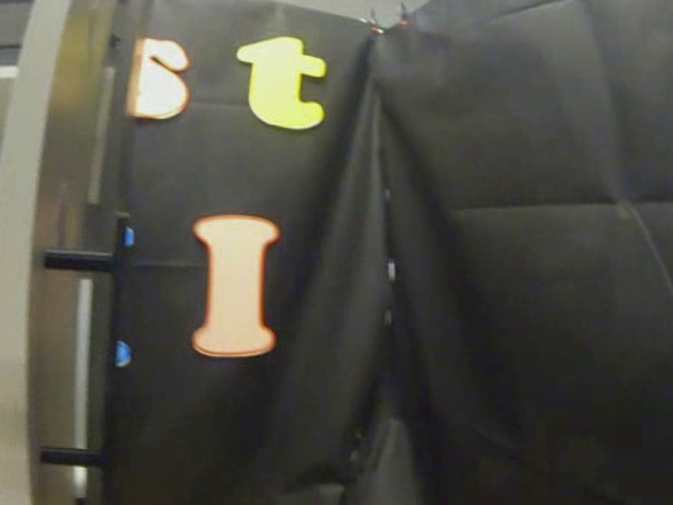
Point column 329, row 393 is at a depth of 37.1 inches.
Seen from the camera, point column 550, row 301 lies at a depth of 24.0 inches.
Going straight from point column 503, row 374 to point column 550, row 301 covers 5.7 inches.
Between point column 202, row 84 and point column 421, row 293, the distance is 24.9 inches.
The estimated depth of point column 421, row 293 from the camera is 34.8 inches.
